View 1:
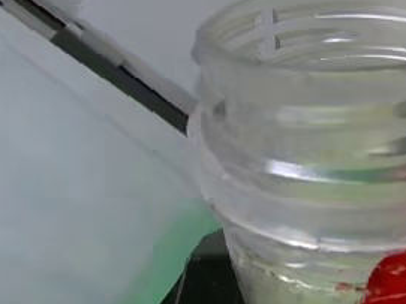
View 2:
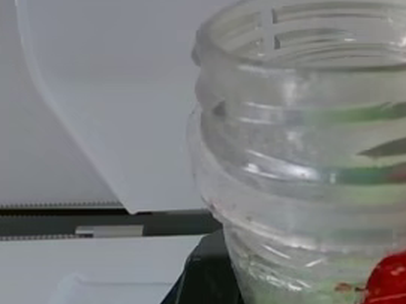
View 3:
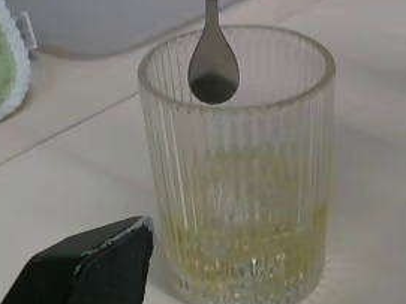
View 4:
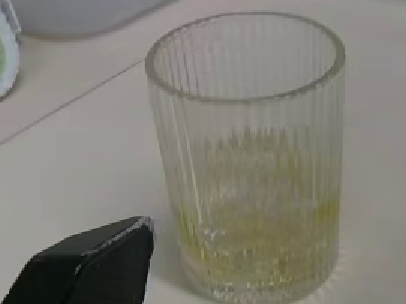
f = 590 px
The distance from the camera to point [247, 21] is 9.5 in.
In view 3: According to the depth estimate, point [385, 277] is 9.5 in from the camera.
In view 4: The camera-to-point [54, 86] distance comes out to 15.8 in.
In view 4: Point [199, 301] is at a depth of 9.5 in.
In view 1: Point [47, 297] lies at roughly 14.6 in from the camera.
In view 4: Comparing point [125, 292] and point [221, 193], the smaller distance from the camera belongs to point [125, 292].
